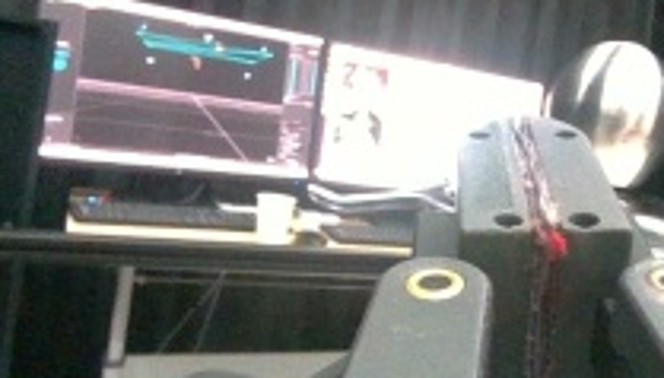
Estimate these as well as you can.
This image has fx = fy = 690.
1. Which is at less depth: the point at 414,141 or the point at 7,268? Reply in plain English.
Comparing the point at 414,141 and the point at 7,268, the smaller distance from the camera belongs to the point at 7,268.
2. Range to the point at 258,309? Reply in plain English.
The camera is separated from the point at 258,309 by 1.95 m.
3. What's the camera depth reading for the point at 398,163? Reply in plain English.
From where the picture was taken, the point at 398,163 is about 1.76 m away.
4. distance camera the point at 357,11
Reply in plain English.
From where the picture was taken, the point at 357,11 is about 2.04 m away.
